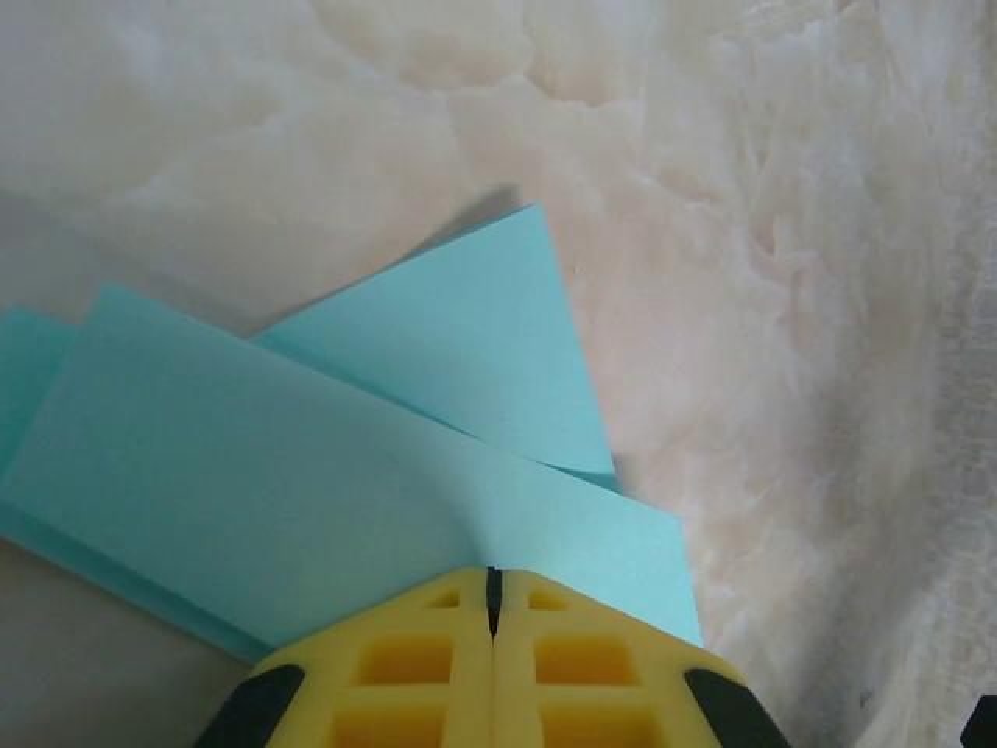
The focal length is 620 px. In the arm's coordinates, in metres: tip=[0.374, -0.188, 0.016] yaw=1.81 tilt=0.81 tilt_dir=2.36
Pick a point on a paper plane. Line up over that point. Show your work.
Paper plane: pixel (312, 466)
Going straight down, the gripper lands at: (477, 595)
Offset right in the image ≈ -0.028 m
Offset up in the image ≈ 0.024 m
Image right, in the arm's axes = (cos(yaw), sin(yaw)) = (cos(1.81), sin(1.81)) = (-0.237, 0.972)
Image up, in the arm's axes = (-sin(yaw), cos(yaw)) = (-0.972, -0.237)
Move = offset right × image right + offset up × image up = -0.028 × (-0.237, 0.972) + 0.024 × (-0.972, -0.237) = (-0.017, -0.033) m
New position = tip + move = (0.374, -0.188) + (-0.017, -0.033) = (0.357, -0.221) m
Length of the move = √((-0.017)² + (-0.033)²) = 0.037 m
Lined up already (within 0.02 m)? 0.037 ≥ 0.02, so no
